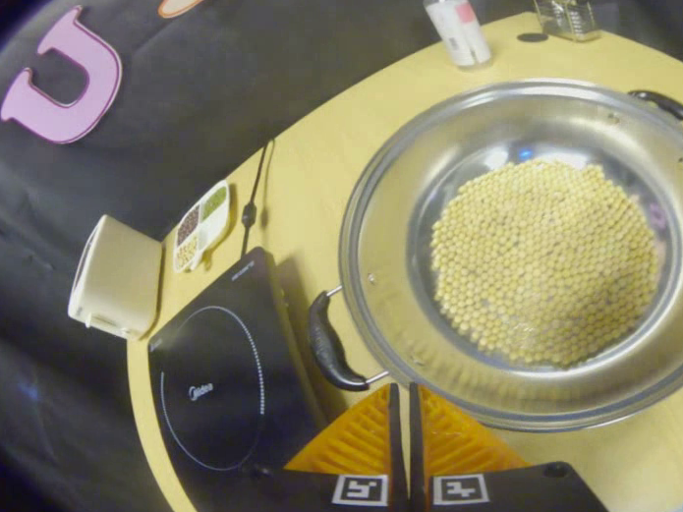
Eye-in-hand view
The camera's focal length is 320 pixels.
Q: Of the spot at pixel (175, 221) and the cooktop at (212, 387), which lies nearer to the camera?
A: cooktop at (212, 387)
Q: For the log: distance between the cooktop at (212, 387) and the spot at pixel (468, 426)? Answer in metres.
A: 0.244
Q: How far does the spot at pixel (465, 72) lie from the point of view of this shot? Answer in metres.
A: 0.355
